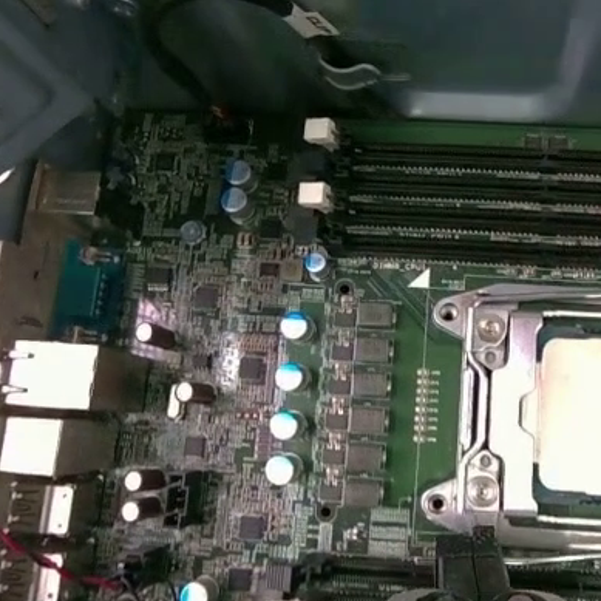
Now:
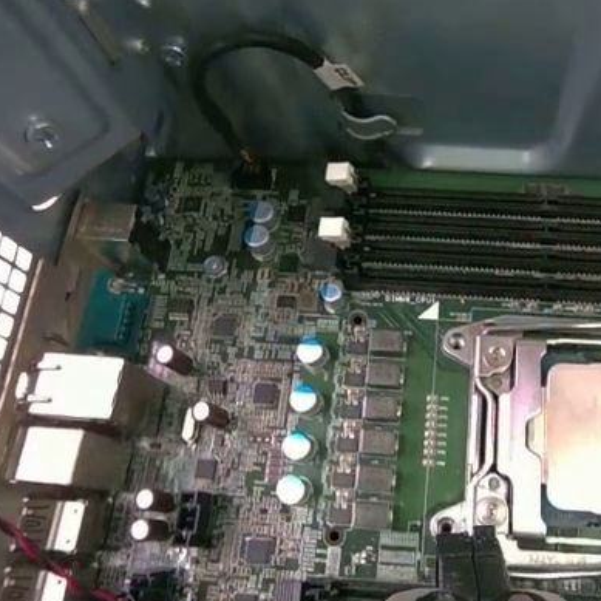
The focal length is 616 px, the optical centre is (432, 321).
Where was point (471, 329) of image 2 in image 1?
[464, 299]
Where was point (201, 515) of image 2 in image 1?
[191, 495]
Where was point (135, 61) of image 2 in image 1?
[75, 17]
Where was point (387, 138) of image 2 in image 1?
[371, 86]
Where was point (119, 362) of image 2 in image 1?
[94, 349]
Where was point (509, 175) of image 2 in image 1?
[507, 124]
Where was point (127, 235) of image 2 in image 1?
[93, 207]
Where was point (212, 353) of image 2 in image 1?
[194, 326]
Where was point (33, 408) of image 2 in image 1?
[9, 399]
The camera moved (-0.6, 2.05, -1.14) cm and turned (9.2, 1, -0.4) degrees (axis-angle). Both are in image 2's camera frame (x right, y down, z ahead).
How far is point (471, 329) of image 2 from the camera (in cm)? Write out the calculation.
Match in image 1: (464, 299)
Lens distortion: small
With the camera's turn undone = (464, 299) rotated by (-9.2, -1, 0.4) degrees = (453, 398)
Disparity in y = 398 - 329 = 69 px
Pixels from centre = 398 - 321 = 77 px
Depth = (focal length * move down - pixels from centre * move ahead) / disparity = (616 * 2.05 - 77 * (-1.14)) / 69 = (1262.8 - (-87.78)) / 69 = 1350.58 / 69 = 19.6 cm
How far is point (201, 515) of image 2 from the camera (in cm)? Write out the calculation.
Match in image 1: (191, 495)
Lens distortion: small
With the camera's turn undone = (191, 495) rotated by (-9.2, -1, 0.4) degrees = (162, 608)
Disparity in y = 608 - 515 = 93 px
Pixels from centre = 608 - 321 = 287 px
Depth = (focal length * move down - pixels from centre * move ahead) / disparity = (616 * 2.05 - 287 * (-1.14)) / 93 = (1262.8 - (-327.18)) / 93 = 1589.98 / 93 = 17.1 cm
